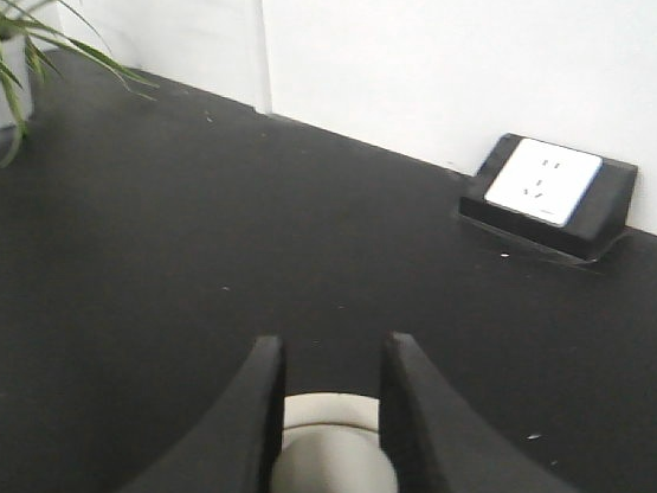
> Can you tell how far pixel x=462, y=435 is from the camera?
It's about 8.4 centimeters away.
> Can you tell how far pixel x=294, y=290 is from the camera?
It's about 54.5 centimeters away.
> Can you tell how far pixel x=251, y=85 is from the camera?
It's about 96.2 centimeters away.
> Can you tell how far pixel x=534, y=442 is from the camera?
It's about 39.2 centimeters away.
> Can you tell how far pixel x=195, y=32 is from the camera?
It's about 101.1 centimeters away.
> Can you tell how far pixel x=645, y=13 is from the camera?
It's about 51.3 centimeters away.
